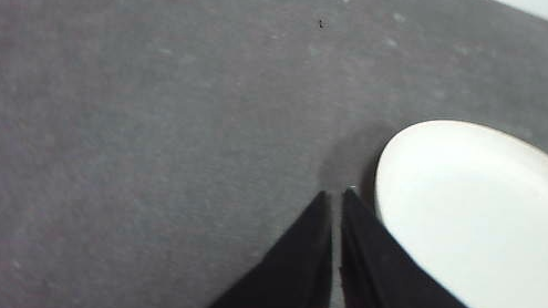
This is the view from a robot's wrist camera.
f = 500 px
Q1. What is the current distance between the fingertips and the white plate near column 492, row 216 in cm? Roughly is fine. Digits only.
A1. 24

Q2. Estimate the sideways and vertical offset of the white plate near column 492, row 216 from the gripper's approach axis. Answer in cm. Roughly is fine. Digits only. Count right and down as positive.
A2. (10, 13)

